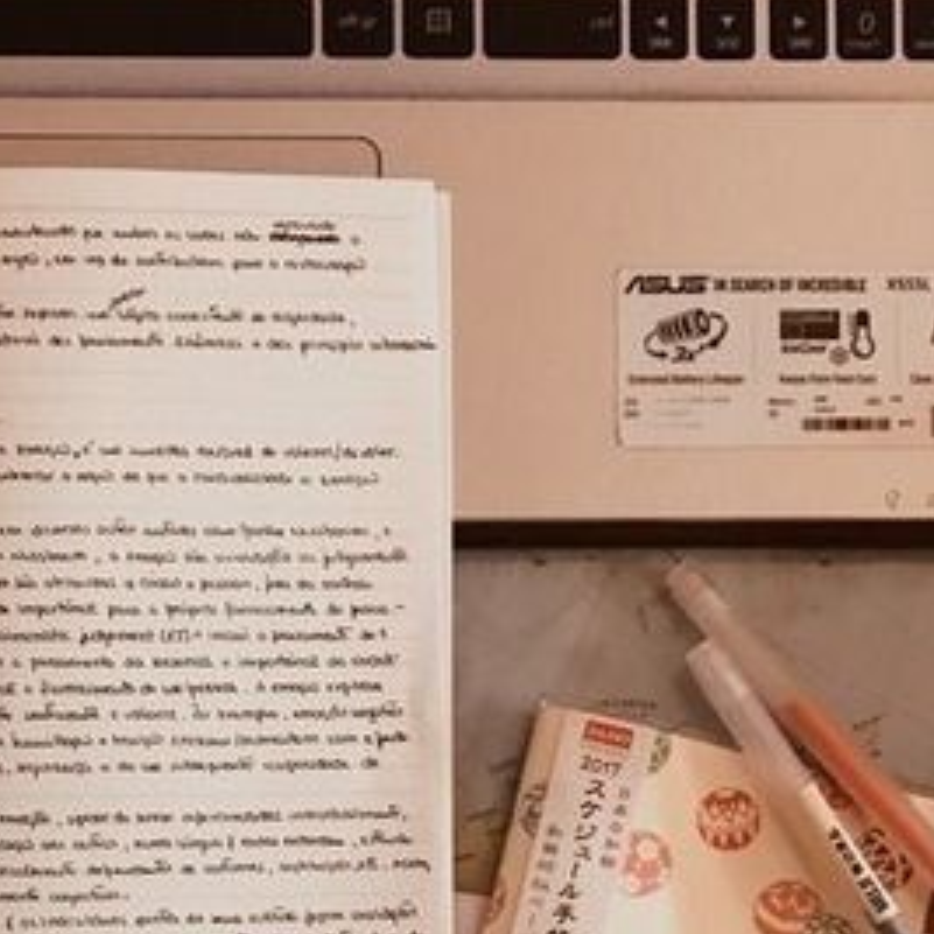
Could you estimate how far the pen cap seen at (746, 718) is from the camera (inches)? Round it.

33 in

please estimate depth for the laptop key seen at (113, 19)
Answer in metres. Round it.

0.81 m

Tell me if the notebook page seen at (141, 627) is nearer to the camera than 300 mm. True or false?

false

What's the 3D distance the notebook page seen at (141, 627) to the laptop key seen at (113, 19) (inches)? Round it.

5 in

